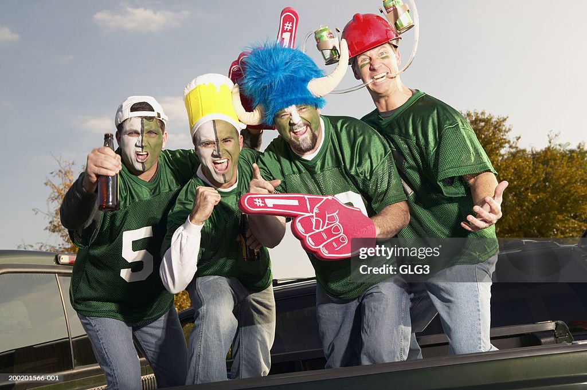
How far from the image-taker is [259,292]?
2.44 meters

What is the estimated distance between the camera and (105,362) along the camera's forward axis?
242 cm

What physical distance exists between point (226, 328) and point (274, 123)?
0.77 m

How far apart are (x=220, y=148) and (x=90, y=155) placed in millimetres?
457

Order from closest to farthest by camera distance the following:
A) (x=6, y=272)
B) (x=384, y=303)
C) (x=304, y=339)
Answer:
(x=384, y=303) → (x=6, y=272) → (x=304, y=339)

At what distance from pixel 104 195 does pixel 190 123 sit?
425 mm

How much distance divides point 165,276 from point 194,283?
0.49ft

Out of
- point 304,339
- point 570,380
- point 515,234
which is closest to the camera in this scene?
point 570,380

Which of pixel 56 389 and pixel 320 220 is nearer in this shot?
pixel 320 220

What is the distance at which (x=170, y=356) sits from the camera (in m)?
2.56

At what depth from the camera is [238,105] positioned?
93.6 inches

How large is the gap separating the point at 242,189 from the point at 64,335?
1443 millimetres

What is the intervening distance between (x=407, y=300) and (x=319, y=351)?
3.39ft

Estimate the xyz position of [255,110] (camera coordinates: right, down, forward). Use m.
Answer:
(-0.14, -0.32, 2.36)

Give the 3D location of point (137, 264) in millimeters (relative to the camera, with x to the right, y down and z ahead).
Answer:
(-602, 270, 2434)

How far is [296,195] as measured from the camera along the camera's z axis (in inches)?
85.8

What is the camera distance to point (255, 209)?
6.93 ft

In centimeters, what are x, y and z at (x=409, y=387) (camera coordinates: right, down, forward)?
(34, 57, 187)

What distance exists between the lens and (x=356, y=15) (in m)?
2.46

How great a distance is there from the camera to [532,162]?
9477 millimetres

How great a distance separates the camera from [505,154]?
30.2 feet

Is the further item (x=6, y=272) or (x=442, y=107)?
(x=6, y=272)

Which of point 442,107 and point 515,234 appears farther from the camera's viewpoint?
point 515,234
